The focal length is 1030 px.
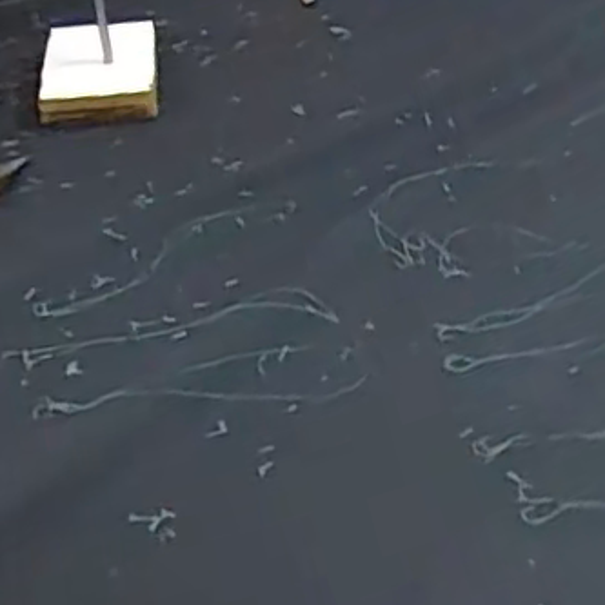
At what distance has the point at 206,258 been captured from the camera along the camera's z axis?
518mm

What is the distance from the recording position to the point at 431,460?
0.416 m

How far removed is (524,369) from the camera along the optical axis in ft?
1.506

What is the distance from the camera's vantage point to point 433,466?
414 mm

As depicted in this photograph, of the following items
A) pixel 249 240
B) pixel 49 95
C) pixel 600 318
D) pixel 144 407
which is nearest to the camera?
pixel 144 407

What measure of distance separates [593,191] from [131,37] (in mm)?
314

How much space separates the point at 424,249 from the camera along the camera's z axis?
1.714ft

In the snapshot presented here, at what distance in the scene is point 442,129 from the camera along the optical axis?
0.600 meters

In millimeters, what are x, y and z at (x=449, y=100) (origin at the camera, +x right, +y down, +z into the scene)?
(92, -126, 630)

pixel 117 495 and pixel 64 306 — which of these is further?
pixel 64 306

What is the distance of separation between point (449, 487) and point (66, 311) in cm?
19.7

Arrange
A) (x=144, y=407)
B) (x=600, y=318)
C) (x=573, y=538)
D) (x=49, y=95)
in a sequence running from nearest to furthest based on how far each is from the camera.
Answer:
(x=573, y=538)
(x=144, y=407)
(x=600, y=318)
(x=49, y=95)

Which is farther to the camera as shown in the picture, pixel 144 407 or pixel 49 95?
pixel 49 95

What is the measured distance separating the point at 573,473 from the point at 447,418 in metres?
0.054

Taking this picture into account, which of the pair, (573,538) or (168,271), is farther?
(168,271)

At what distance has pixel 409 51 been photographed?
0.683 metres

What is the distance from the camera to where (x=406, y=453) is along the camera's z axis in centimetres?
41.9

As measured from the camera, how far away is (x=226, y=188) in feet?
1.829

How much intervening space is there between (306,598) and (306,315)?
13.6cm

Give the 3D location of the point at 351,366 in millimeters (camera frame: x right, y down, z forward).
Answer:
(22, 27, 463)

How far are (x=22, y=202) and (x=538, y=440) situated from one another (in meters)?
0.301

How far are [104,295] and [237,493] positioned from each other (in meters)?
0.135

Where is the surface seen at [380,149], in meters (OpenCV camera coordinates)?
(0.045, -0.087, 0.582)
